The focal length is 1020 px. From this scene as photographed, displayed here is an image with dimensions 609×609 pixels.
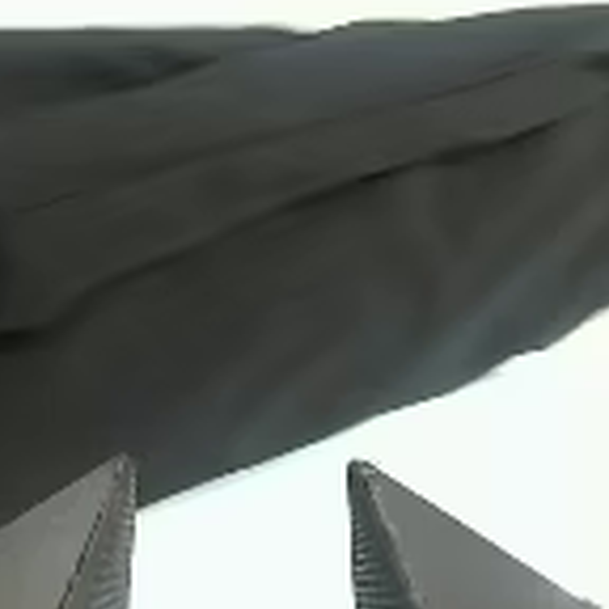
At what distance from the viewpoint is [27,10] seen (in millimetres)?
287

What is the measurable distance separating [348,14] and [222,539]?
19.5 centimetres

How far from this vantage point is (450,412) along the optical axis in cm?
44.3

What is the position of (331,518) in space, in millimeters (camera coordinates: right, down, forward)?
(11, 84, 400)

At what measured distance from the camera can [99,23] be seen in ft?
1.00

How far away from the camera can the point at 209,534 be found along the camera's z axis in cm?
35.7

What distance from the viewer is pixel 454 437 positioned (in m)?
0.45

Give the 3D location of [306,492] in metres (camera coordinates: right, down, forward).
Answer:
(0.001, 0.072, 0.389)

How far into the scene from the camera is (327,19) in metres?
0.37

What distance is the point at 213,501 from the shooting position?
0.36 metres

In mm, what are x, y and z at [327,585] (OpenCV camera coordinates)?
(9, 113, 404)

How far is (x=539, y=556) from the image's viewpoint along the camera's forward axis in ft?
1.66

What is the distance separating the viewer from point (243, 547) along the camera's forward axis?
0.37 metres
